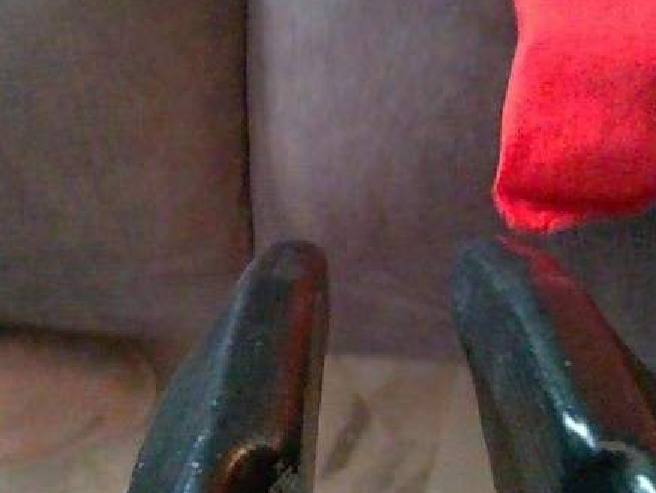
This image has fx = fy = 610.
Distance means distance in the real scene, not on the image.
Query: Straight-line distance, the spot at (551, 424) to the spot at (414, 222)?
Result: about 19.2 cm
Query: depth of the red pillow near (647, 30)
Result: about 15.6 cm
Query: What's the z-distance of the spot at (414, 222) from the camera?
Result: about 25.0 cm
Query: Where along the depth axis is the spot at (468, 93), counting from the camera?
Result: about 22.6 cm
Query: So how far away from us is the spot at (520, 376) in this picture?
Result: about 6.8 cm
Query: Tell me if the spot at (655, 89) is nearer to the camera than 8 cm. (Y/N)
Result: N
